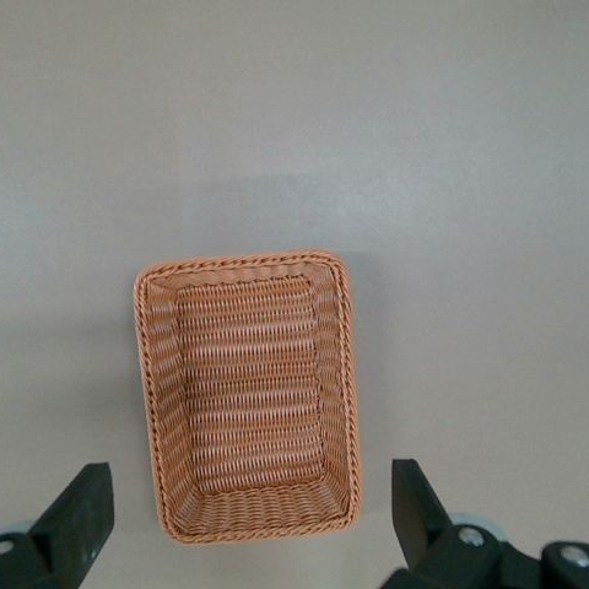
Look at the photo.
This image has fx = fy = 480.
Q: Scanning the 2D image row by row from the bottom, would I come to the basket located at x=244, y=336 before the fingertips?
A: no
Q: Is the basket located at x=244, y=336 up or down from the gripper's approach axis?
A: down
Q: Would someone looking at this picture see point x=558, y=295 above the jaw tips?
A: yes
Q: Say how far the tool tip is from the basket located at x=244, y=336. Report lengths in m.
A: 0.44
